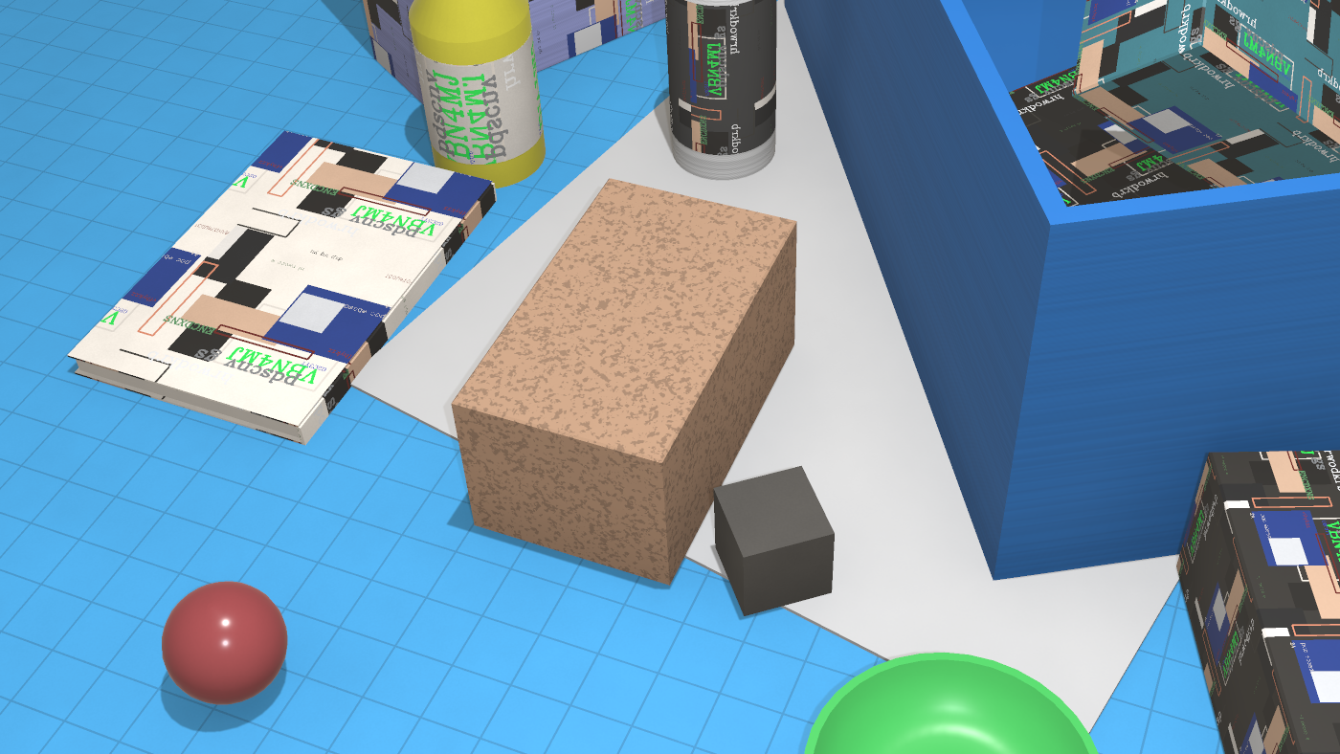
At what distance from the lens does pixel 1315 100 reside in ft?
1.976

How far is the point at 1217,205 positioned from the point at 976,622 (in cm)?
18.2

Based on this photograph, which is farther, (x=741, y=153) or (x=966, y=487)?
(x=741, y=153)

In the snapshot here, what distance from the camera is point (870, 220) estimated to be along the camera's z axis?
73.6 centimetres

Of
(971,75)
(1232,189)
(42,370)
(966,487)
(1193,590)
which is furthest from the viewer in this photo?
(42,370)

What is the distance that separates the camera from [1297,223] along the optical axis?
1.633 ft

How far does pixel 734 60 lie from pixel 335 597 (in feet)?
0.978

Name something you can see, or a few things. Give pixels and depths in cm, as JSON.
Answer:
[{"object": "block", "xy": [773, 540], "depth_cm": 57.7}, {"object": "box", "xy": [630, 378], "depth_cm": 58.8}]

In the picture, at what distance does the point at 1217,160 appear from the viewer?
63.6 cm

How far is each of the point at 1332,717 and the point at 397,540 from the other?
338 millimetres

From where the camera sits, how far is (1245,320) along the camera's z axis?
1.721ft

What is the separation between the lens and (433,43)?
73.1cm

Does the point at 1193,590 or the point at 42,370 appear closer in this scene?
the point at 1193,590

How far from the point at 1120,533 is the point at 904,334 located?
0.142 meters

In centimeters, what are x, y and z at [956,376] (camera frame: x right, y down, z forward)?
(10.9, 0.0, 61.8)

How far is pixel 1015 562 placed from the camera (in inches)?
23.52

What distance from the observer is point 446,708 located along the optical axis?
575 mm

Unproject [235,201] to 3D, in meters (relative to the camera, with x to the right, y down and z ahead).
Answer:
(-0.204, -0.083, 0.767)
